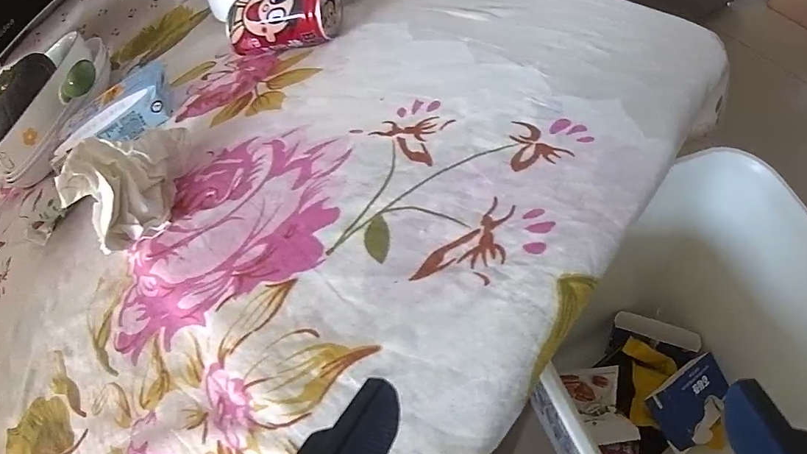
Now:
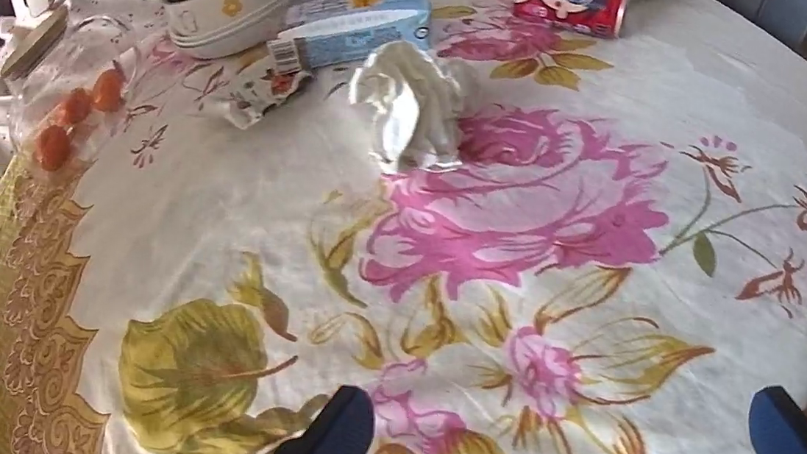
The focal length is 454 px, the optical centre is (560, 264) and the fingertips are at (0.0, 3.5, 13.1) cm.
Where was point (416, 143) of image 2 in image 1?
[123, 220]
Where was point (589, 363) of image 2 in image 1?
[257, 388]
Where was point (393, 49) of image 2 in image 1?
[81, 147]
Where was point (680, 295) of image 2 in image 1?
[344, 293]
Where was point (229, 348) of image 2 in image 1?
[55, 433]
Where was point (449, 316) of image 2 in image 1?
[166, 367]
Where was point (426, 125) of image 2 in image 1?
[127, 201]
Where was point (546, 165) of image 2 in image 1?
[236, 198]
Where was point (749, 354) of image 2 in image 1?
[427, 343]
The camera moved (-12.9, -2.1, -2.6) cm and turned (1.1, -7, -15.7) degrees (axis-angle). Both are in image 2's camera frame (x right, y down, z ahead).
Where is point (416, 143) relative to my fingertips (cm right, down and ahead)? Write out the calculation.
Match in image 1: (123, 220)
Lens distortion: too large to triangulate
Depth ≈ 20.9 cm
Right of the camera ≈ -7.0 cm
Down from the camera ≈ -5.9 cm
Offset = (right, down, depth) - fingertips = (-7.0, -5.9, 20.9) - (0.0, 3.5, 13.1) = (-7.0, -9.4, 7.8) cm
Between the fingers? no
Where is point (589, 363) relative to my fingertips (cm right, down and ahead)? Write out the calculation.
Match in image 1: (257, 388)
Lens distortion: too large to triangulate
Depth ≈ 19.3 cm
Right of the camera = (x - centre x) * depth / focal length = (589 - 560) * 19.3 / 454 = 1.2 cm
Down from the camera = (y - centre y) * depth / focal length = (363 - 264) * 19.3 / 454 = 4.2 cm
Offset = (right, down, depth) - fingertips = (1.2, 4.2, 19.3) - (0.0, 3.5, 13.1) = (1.2, 0.7, 6.2) cm
Between the fingers? no
